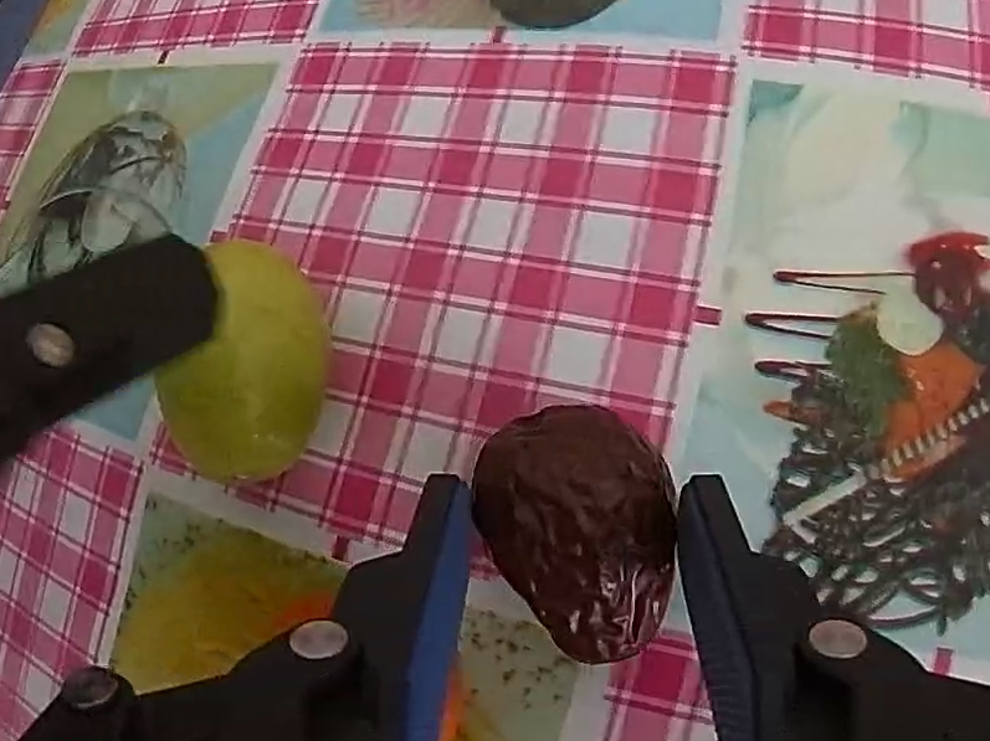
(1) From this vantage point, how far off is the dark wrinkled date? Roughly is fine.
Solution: 108 mm.
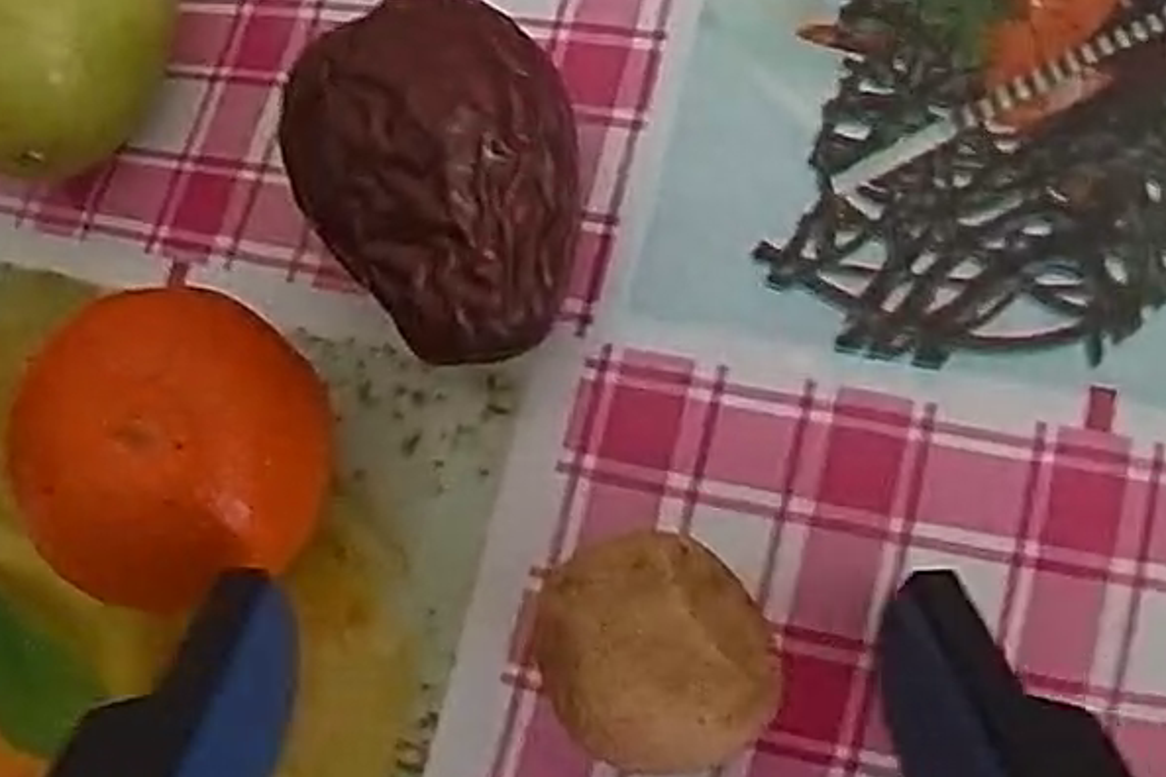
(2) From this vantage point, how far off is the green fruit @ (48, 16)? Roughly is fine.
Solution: 146 mm.
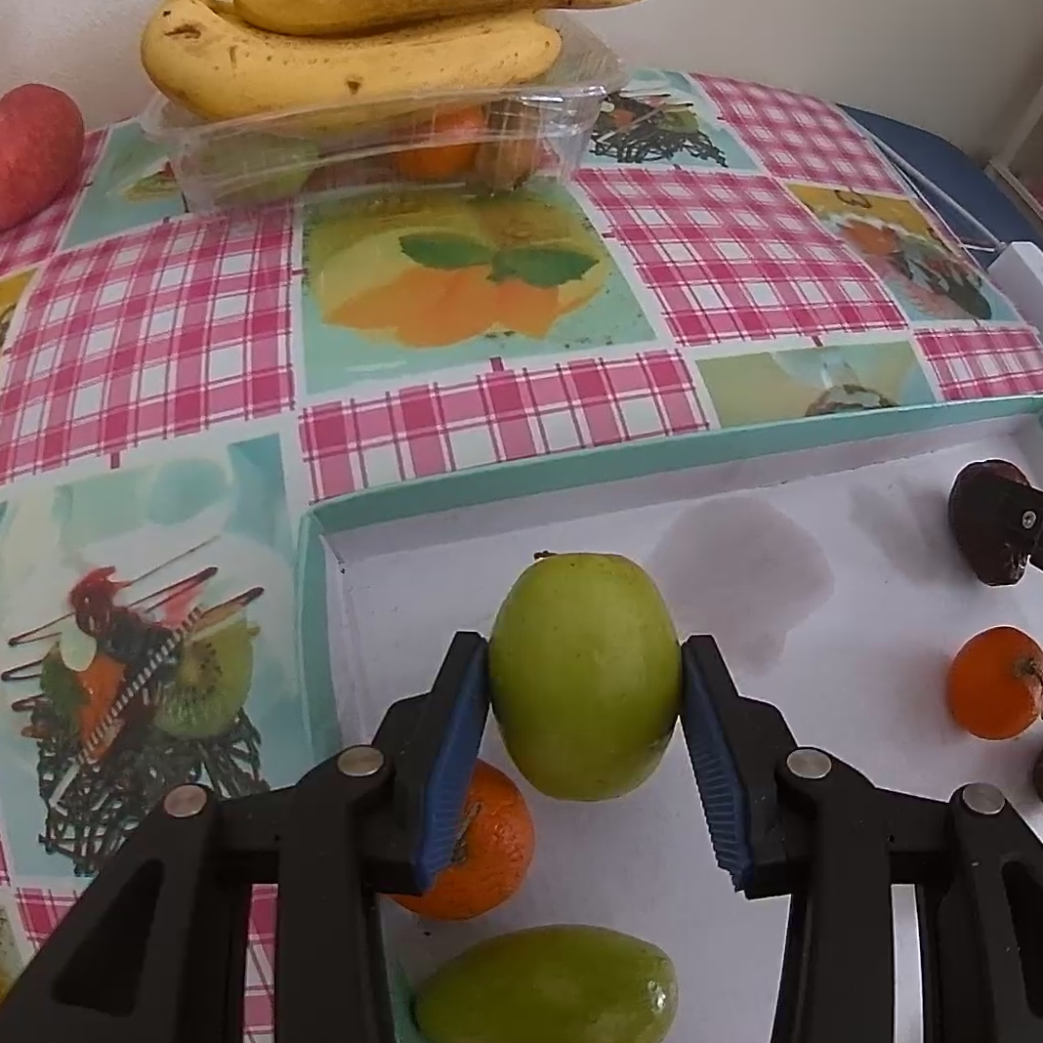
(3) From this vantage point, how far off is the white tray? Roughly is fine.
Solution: 143 mm.
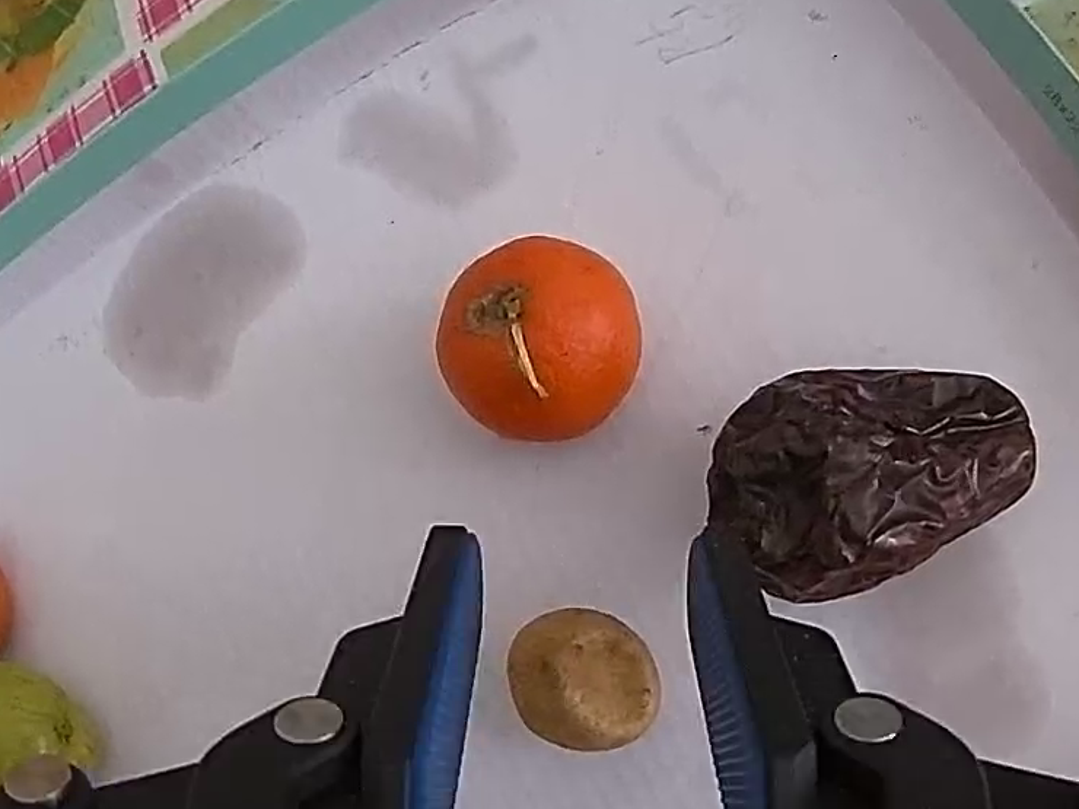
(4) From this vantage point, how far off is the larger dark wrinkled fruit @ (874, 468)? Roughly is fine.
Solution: 124 mm.
